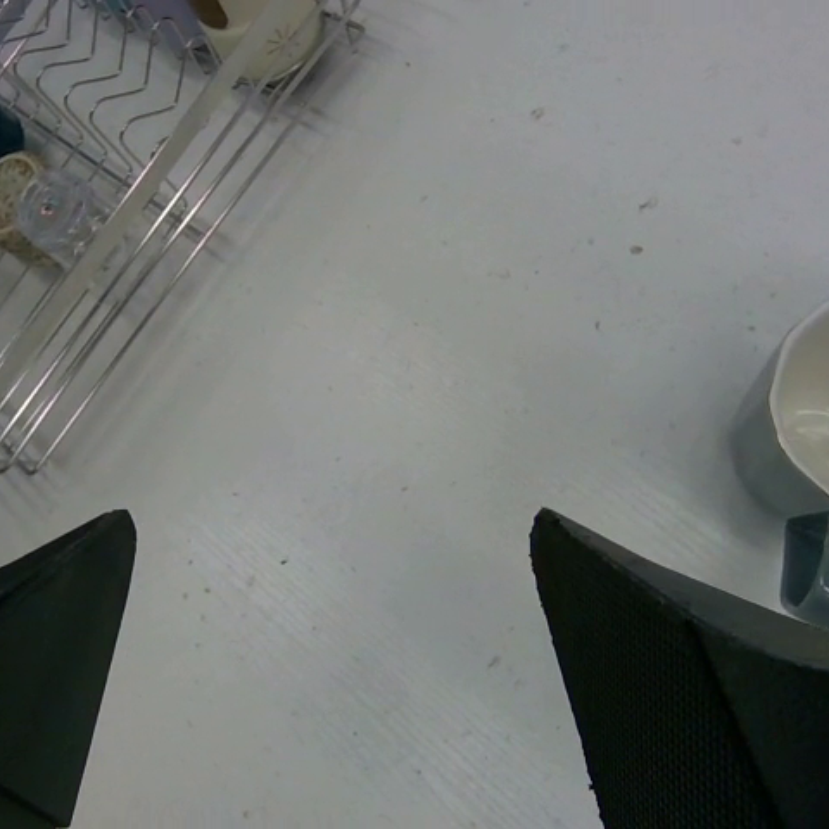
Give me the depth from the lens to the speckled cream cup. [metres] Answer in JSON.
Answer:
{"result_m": 0.453}
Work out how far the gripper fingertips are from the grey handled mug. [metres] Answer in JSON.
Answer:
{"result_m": 0.279}
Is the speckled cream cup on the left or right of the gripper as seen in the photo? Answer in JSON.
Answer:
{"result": "left"}
